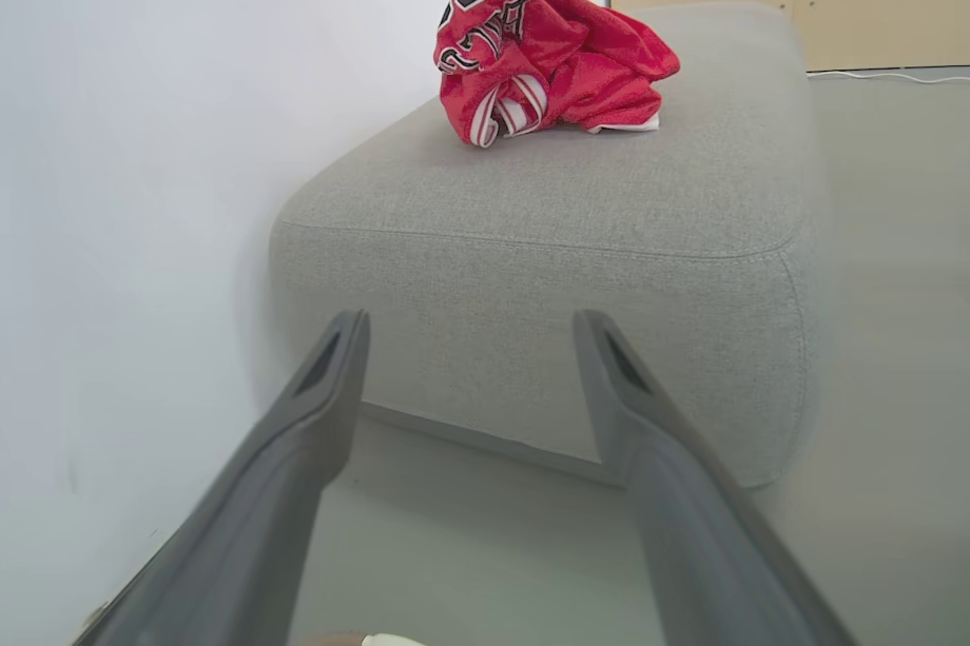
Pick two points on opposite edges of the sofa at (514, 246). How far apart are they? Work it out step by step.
Physical size ≈ 51.0 cm
Edges: (269, 246), (832, 246)
Size in pixels = 832 − 269 = 563 px
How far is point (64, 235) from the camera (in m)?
0.435
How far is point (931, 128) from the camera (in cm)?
122.0
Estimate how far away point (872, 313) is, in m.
0.717
